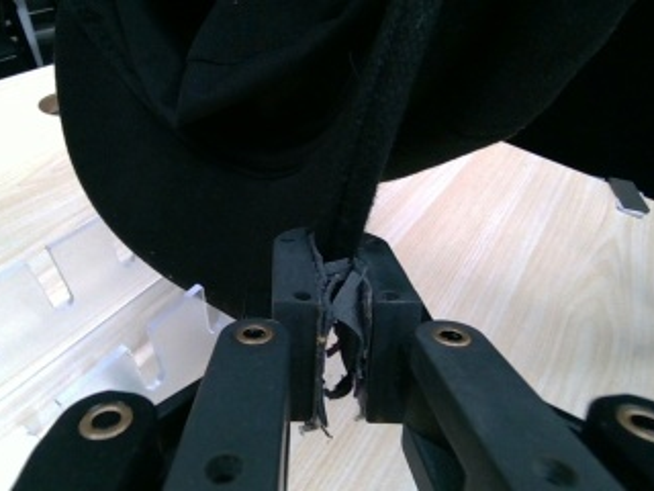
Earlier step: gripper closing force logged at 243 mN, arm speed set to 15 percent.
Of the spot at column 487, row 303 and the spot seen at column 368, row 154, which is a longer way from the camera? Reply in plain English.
My answer is the spot at column 487, row 303.

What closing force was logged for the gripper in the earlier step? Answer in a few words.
243 mN

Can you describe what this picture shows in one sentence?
A black two-fingered gripper holds the edge of a black fabric item, possibly a cap, above a light table with clear plastic pieces on the left.

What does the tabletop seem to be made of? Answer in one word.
Wood

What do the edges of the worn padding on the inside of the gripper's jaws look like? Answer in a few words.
Torn and frayed

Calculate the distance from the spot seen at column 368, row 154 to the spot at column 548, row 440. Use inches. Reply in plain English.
They're about 2.1 inches apart.

